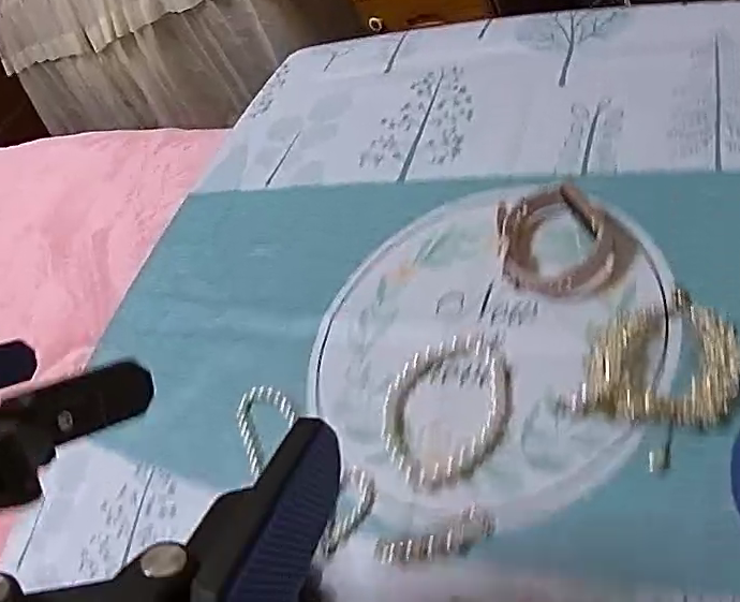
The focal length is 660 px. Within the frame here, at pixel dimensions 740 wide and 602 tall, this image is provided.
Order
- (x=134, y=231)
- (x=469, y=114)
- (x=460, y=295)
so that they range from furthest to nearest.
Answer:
(x=134, y=231)
(x=469, y=114)
(x=460, y=295)

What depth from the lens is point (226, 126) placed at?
1713mm

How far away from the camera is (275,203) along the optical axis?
0.490 m

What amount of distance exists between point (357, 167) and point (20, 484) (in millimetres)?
362

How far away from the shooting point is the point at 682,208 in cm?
31.7

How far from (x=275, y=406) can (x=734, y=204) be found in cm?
27.7

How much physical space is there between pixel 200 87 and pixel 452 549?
1.574m

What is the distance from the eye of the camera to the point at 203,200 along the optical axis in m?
0.546

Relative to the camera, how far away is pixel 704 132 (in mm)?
338

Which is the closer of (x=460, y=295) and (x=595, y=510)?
(x=595, y=510)

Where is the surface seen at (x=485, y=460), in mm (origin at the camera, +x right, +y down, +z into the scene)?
(50, 73, 291)

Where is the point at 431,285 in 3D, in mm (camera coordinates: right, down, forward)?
(35, -8, 369)

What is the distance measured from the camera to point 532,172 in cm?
38.5

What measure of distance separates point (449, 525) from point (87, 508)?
0.862 feet

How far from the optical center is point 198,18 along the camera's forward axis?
1430mm

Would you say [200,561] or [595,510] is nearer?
[200,561]

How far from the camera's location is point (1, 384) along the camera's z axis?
0.259 meters

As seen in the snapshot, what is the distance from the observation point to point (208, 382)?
411 mm

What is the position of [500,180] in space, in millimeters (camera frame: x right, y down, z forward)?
(79, -74, 392)

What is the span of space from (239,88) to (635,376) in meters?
1.478

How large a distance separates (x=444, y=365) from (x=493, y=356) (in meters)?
0.027

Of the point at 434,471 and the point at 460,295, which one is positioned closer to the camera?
the point at 434,471

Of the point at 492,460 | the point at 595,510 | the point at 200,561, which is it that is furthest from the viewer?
the point at 492,460
